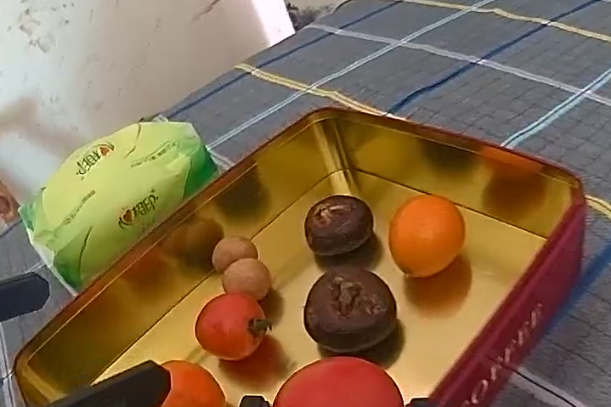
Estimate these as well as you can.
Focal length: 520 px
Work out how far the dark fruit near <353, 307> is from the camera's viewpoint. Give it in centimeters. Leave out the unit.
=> 22.4
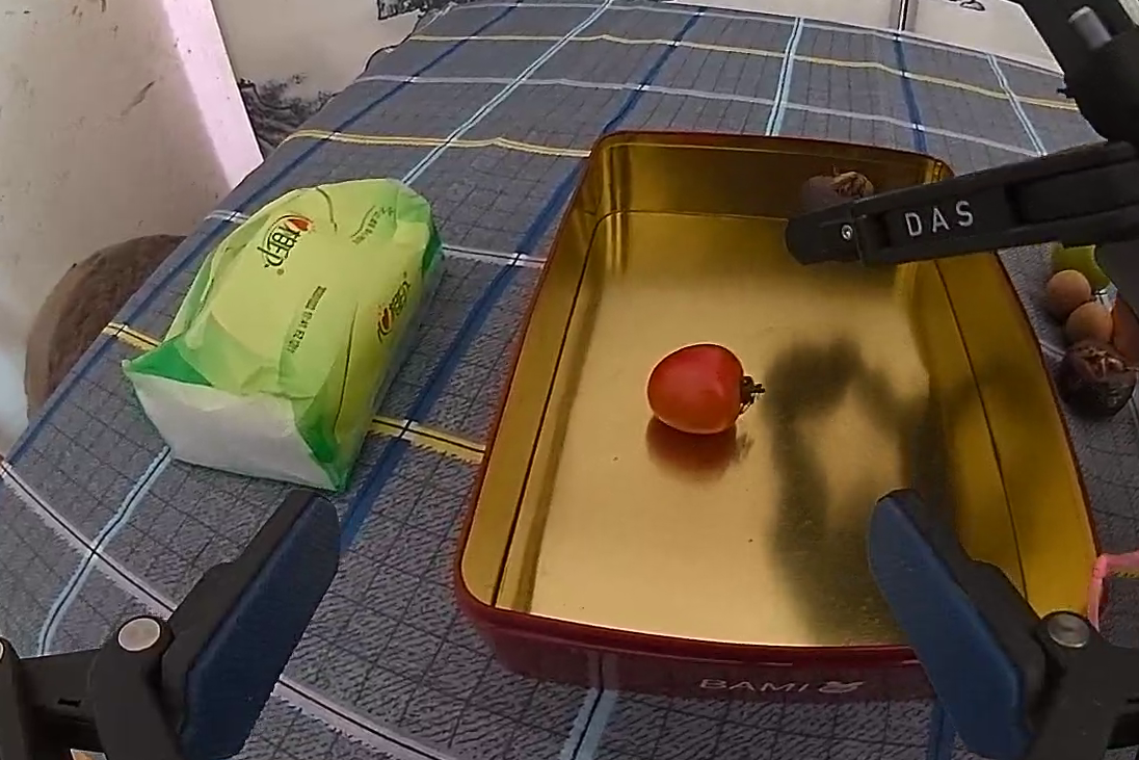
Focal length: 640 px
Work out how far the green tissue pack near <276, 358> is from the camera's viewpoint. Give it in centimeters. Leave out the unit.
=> 19.6
